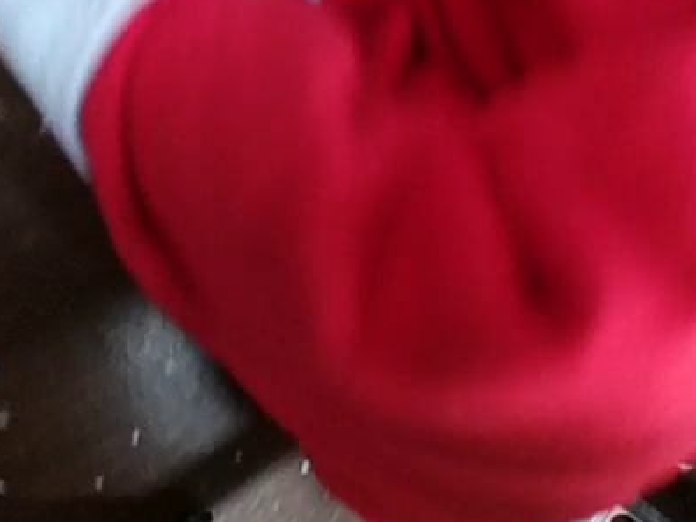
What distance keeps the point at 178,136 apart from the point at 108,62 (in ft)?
0.044

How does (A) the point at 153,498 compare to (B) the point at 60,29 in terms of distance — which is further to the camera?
(A) the point at 153,498

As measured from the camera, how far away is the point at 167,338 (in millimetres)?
86

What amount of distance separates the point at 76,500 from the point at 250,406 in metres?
0.034

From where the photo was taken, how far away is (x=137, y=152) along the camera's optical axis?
5.8cm

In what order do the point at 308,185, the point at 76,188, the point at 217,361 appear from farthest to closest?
the point at 217,361 > the point at 76,188 > the point at 308,185

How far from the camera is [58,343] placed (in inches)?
2.98

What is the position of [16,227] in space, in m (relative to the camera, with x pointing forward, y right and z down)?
(0.069, -0.043, -0.004)

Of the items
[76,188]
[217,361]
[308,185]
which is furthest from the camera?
[217,361]

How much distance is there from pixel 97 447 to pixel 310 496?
0.155ft

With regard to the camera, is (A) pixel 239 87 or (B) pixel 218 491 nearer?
(A) pixel 239 87

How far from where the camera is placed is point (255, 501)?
0.344 ft

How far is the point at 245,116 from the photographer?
2.03 inches

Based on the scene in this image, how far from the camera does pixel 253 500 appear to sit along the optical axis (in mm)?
104

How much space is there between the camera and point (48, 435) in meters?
0.077

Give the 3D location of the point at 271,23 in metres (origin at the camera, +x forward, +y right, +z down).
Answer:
(0.053, -0.008, -0.023)

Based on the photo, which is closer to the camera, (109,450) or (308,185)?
(308,185)

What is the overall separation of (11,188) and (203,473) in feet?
0.186

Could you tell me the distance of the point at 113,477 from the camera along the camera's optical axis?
0.085 metres

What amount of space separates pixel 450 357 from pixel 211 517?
73 millimetres

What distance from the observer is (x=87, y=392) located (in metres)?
0.080

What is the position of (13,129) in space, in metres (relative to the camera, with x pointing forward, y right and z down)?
(0.065, -0.042, -0.016)
